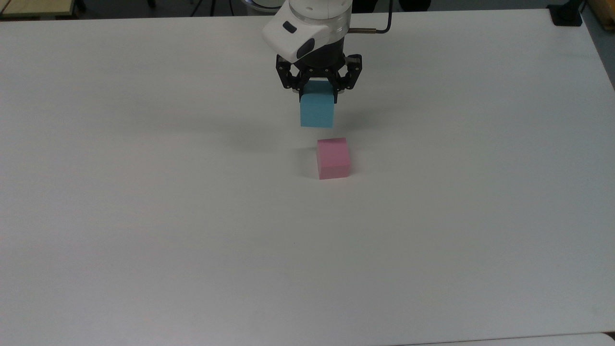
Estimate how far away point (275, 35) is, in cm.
57.8
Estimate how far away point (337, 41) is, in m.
0.62
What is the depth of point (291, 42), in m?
0.57
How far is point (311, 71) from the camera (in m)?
0.69
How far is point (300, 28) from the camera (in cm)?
57.2
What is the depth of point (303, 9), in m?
0.56
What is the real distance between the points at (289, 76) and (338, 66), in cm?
9.3
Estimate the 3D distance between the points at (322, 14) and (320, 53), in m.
0.08
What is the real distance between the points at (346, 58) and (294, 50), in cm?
14.8
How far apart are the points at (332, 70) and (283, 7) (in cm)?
14.6
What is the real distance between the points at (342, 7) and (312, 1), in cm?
4.4
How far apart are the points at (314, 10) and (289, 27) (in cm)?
4.3
